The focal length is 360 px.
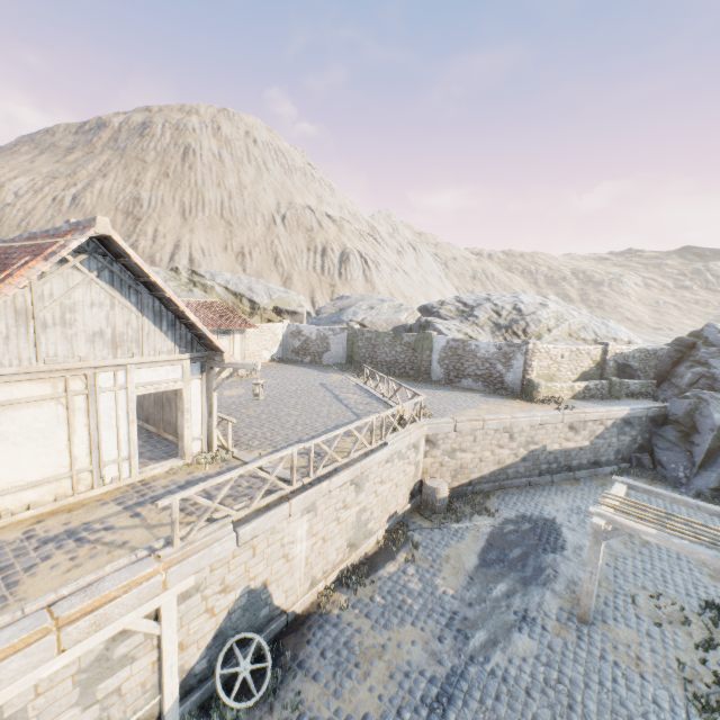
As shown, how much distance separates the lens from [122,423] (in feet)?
28.3

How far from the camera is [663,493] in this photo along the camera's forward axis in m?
10.3

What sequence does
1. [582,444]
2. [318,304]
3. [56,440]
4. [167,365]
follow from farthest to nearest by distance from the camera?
[318,304] → [582,444] → [167,365] → [56,440]

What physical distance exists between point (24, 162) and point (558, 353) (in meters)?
90.4

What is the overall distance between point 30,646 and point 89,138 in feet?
309

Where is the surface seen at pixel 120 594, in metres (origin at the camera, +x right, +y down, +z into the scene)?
(-3.72, 3.65, 5.60)

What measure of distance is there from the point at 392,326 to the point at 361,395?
10817 mm

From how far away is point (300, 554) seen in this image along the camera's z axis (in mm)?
9156

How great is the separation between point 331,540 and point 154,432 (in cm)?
707

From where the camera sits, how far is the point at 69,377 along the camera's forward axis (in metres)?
7.65

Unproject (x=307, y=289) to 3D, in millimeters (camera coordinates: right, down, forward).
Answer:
(-7465, -10034, 51375)

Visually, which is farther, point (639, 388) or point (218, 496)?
point (639, 388)

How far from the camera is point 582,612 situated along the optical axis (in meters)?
9.43

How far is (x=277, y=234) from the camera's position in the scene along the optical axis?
196ft

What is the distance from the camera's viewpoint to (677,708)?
748cm

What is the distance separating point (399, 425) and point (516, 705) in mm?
8448

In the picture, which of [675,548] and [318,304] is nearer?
[675,548]

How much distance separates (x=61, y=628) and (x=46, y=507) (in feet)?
12.0

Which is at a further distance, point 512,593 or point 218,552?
point 512,593

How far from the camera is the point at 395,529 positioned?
42.1ft

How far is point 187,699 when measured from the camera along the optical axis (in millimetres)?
6859

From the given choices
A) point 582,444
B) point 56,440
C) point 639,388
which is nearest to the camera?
point 56,440

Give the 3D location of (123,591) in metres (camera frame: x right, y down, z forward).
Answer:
(-3.72, 3.63, 5.65)
